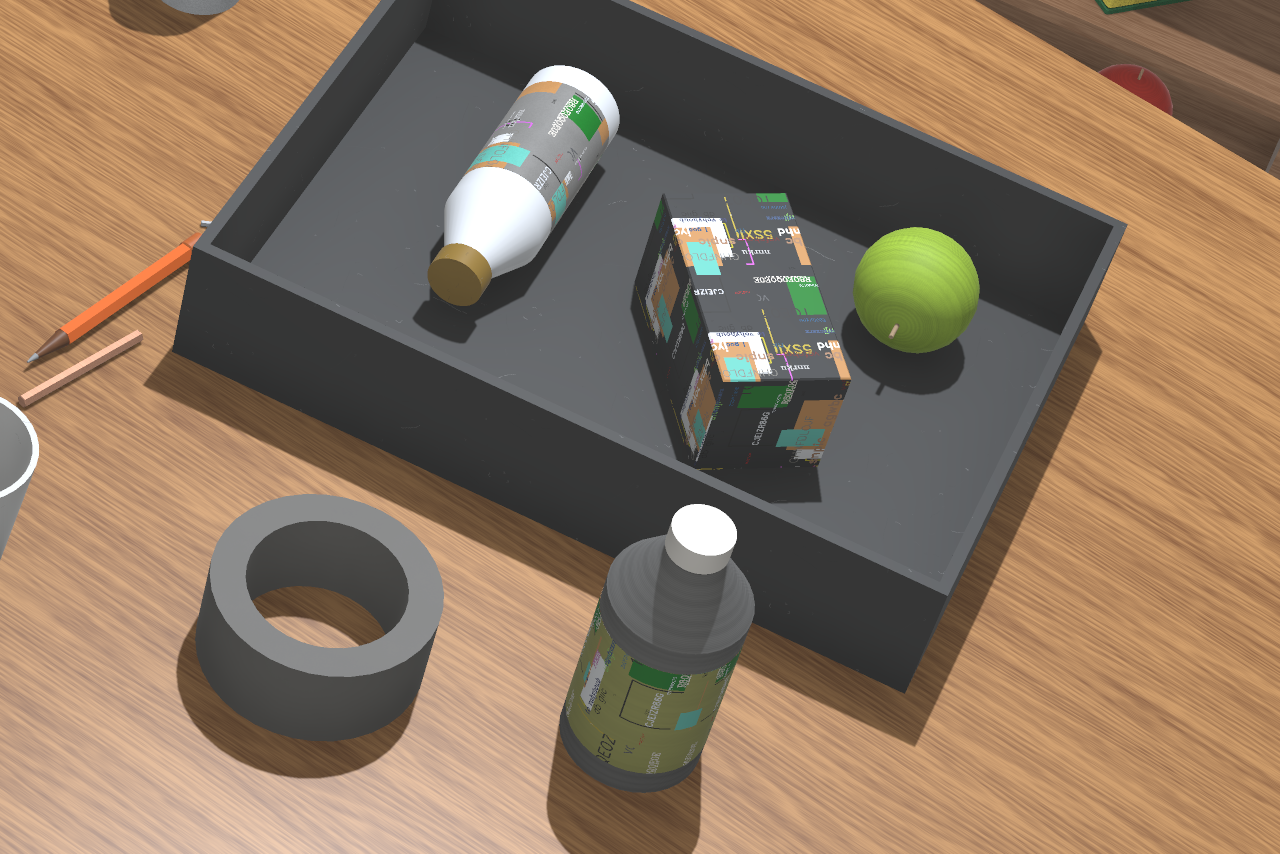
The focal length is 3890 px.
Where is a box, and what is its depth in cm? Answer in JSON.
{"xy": [741, 331], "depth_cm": 193.0}
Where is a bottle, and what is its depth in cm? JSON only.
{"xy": [522, 181], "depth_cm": 198.8}
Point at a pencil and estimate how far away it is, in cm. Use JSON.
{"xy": [118, 298], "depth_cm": 193.4}
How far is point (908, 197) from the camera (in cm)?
207.9
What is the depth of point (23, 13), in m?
2.072
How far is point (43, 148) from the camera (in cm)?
200.7
